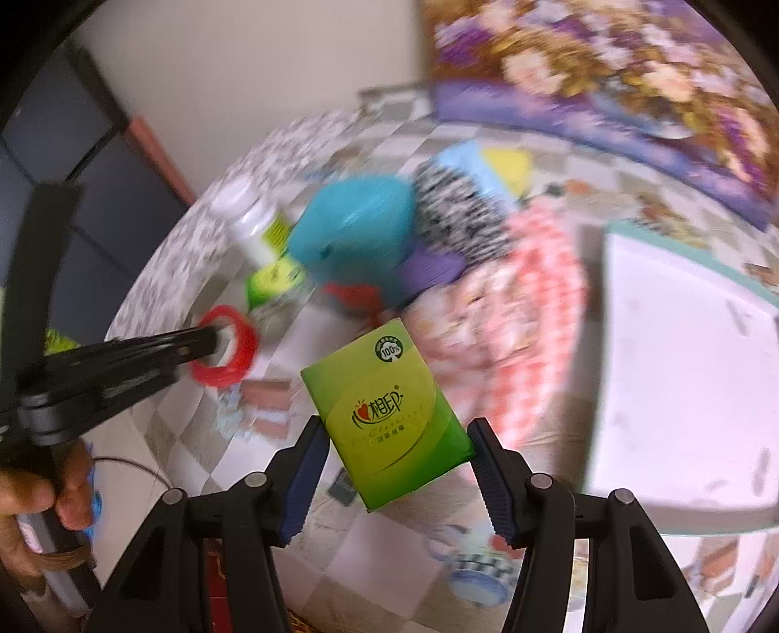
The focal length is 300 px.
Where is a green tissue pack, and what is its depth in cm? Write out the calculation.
Location: (387, 419)
Edge pixels: (347, 345), (425, 485)
Span in pixels = sqrt((425 - 347)^2 + (485 - 345)^2) = 160 px
Actual span ≈ 6.0 cm
Distance from the camera = focal length * actual span / span in pixels = 300 * 6.0 / 160 = 11.2 cm
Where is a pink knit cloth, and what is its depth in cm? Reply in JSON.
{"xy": [507, 297], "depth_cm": 18.3}
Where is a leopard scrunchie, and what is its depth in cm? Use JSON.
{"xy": [458, 214], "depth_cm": 14.5}
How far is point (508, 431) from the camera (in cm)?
15.9
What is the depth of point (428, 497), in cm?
16.9
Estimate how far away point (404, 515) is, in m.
0.167
